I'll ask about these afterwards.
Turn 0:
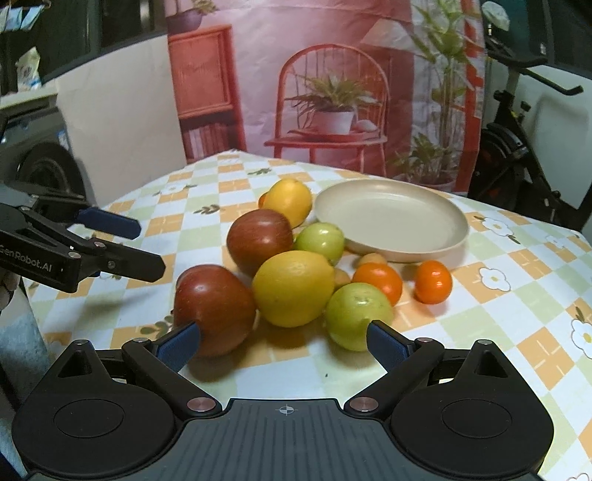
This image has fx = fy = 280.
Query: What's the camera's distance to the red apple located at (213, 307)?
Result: 162 mm
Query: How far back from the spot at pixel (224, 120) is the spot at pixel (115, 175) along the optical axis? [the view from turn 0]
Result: 305 mm
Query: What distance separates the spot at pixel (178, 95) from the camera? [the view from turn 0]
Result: 736 mm
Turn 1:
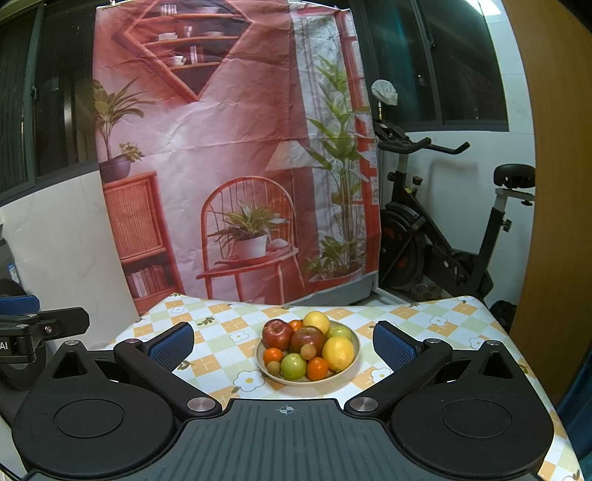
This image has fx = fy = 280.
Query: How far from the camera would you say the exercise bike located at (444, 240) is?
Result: 1157 mm
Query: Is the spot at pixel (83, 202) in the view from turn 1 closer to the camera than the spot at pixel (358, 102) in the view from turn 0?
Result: no
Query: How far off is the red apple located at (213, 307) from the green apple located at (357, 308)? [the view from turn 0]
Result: 90 mm
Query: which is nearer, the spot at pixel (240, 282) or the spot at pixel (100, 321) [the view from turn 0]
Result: the spot at pixel (240, 282)
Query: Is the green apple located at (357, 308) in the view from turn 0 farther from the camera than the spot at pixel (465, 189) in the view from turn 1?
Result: no
